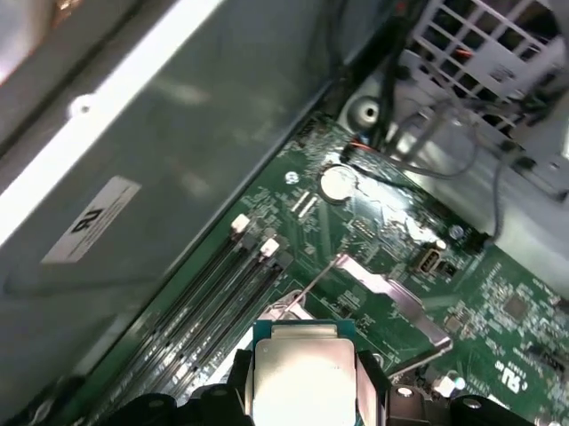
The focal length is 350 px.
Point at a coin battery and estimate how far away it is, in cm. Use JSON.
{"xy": [337, 182], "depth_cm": 20.3}
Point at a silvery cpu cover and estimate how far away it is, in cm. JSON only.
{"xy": [391, 297], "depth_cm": 19.9}
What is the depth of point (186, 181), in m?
0.135
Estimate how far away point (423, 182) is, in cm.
22.1
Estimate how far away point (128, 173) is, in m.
0.097
